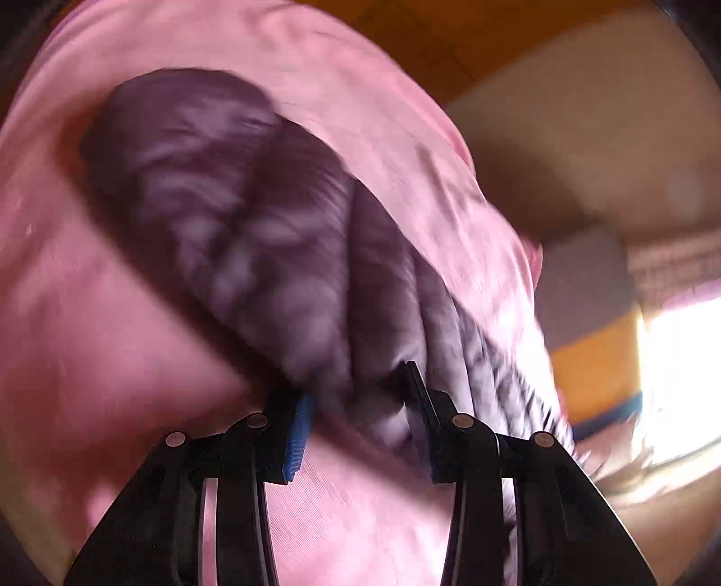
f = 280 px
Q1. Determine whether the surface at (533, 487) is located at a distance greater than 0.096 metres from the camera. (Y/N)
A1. N.

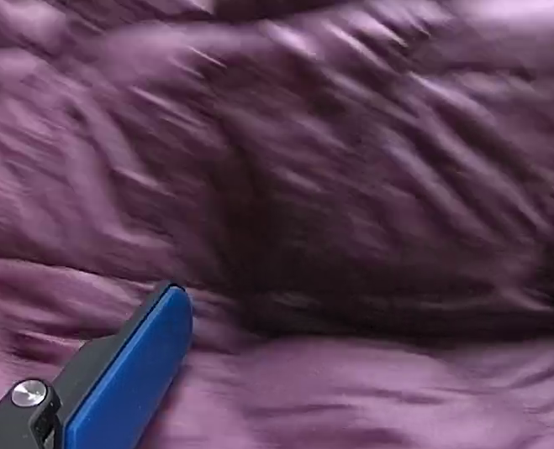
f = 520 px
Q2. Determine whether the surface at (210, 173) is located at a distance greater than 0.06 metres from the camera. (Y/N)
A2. Y.

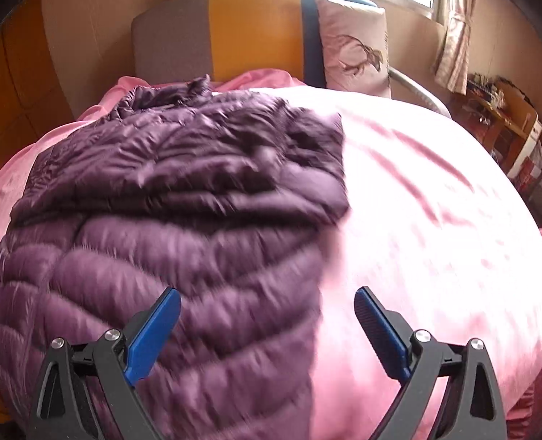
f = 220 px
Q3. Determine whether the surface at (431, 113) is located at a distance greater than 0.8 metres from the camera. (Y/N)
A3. N.

